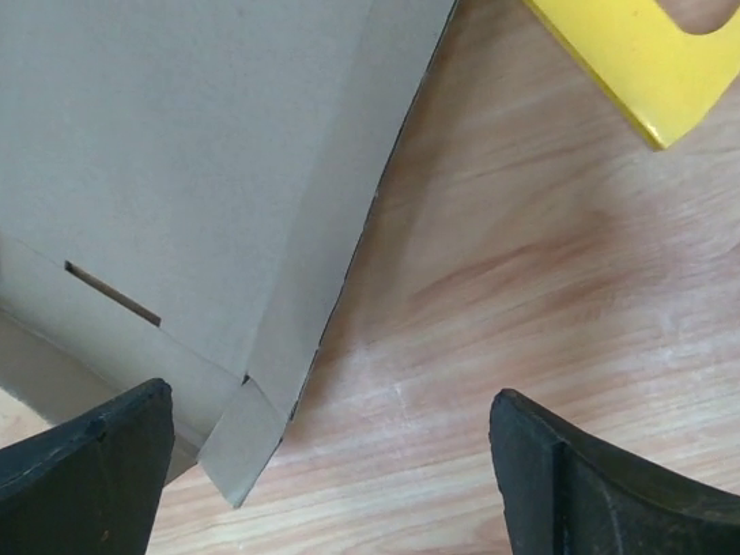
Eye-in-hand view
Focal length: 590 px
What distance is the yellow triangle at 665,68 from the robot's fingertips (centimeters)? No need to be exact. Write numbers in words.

Twelve centimetres

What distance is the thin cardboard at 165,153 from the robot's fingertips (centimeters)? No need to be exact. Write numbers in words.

Twelve centimetres

